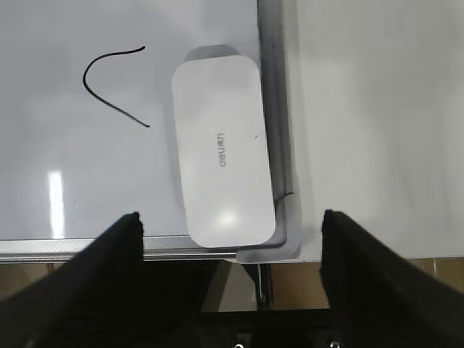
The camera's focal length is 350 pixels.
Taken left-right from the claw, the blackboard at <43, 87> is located 5.7 inches to the left.
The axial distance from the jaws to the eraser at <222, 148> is 4.6 inches.
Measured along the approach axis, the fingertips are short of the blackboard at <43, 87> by 7.4 inches.
